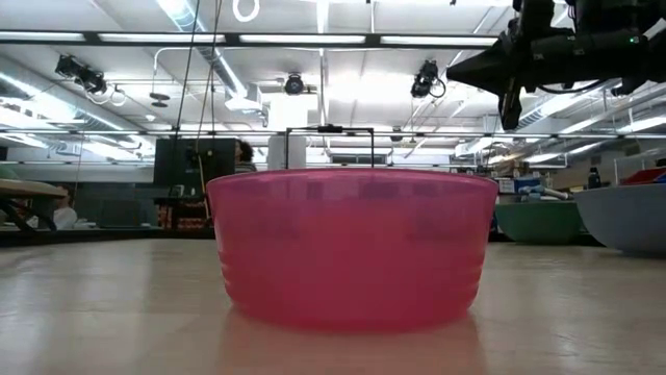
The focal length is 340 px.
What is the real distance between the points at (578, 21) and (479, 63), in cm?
12.7
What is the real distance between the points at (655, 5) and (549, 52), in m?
0.111
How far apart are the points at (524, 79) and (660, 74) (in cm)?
14.2
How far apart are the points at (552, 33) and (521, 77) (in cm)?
5.7
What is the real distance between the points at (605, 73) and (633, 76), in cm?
2.8
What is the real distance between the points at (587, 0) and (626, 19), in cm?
4.9
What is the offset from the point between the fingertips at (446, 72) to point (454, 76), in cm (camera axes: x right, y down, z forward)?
0.8, 0.7, -0.5
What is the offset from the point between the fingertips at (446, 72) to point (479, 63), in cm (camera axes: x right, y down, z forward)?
3.2, -0.3, -2.6
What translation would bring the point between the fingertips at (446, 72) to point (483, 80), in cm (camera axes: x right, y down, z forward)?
4.0, 1.7, -2.0
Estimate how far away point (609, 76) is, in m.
0.401
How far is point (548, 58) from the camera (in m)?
0.397
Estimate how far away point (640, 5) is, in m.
0.384
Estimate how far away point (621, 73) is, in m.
0.394
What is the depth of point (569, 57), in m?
0.392
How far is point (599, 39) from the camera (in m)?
0.384
